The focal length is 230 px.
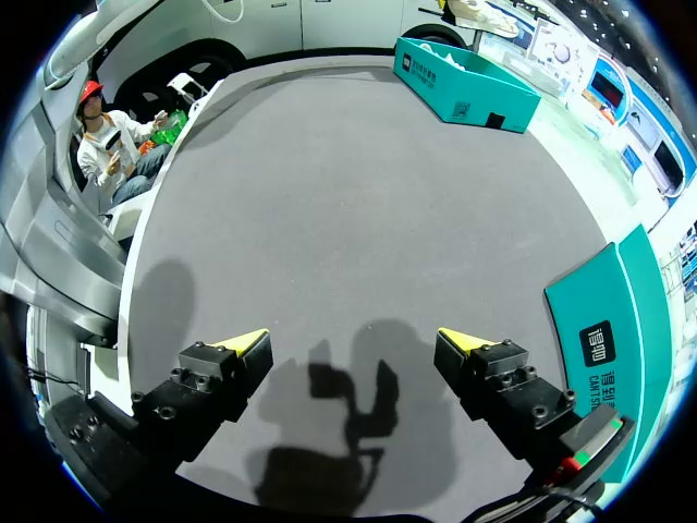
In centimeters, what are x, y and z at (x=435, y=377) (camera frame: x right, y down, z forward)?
(8.8, 13.2, 20.4)

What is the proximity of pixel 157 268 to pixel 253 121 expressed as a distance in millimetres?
366

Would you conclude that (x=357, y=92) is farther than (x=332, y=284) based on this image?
Yes

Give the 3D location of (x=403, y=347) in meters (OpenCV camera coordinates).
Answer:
(0.055, 0.099, 0.221)

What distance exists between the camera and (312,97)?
18.75 inches

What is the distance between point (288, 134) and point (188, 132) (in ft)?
1.044

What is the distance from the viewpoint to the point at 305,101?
463mm

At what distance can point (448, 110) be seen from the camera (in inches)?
16.08

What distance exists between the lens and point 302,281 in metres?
0.254

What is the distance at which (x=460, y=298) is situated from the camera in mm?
246

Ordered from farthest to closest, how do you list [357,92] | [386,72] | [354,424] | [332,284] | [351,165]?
1. [386,72]
2. [357,92]
3. [351,165]
4. [332,284]
5. [354,424]

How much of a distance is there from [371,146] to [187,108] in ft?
6.622

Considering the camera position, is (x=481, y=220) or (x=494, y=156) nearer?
(x=481, y=220)

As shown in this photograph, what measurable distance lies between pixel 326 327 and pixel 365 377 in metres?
0.066

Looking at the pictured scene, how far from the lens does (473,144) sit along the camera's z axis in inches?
15.74

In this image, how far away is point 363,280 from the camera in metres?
0.257

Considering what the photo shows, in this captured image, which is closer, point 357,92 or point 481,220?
point 481,220

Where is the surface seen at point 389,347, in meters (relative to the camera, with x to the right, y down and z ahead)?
(0.040, 0.099, 0.221)

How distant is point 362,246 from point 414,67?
55.3 cm

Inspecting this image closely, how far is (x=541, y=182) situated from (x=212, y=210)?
641 millimetres

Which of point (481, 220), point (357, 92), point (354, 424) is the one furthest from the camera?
point (357, 92)

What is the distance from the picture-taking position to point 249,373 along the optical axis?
0.082m

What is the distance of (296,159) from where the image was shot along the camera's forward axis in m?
0.353
